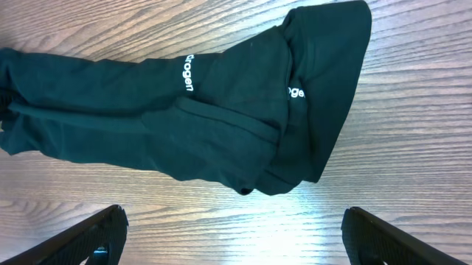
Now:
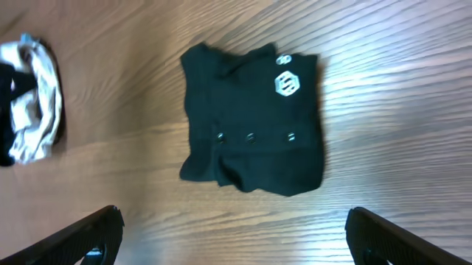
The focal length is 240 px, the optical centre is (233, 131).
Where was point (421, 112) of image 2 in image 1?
[358, 126]
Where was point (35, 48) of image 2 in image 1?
out of view
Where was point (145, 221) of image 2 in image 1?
[71, 213]
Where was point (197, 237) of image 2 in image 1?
[131, 231]
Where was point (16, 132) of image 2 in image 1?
out of view
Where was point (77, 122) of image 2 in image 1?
out of view
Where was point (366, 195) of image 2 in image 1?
[302, 197]
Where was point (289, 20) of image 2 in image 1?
[246, 12]
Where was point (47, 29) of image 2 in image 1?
out of view
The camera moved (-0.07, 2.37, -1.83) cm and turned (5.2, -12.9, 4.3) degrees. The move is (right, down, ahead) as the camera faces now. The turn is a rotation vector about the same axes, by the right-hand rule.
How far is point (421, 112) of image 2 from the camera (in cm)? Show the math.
In image 1: (358, 126)
Lens distortion: small
With the camera's turn undone = (358, 126) rotated by (-5.2, 12.9, -4.3) degrees = (437, 136)
Disparity in y = 136 - 112 = 24 px
Pixels from centre = 136 - 131 = 5 px
Depth = (focal length * move down - pixels from centre * move ahead) / disparity = (240 * 2.37 - 5 * (-1.83)) / 24 = (568.8 - (-9.15)) / 24 = 577.95 / 24 = 24.1 cm
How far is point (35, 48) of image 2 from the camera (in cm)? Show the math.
In image 1: out of view, so can't triangulate
Depth by eye ~ 55.1 cm
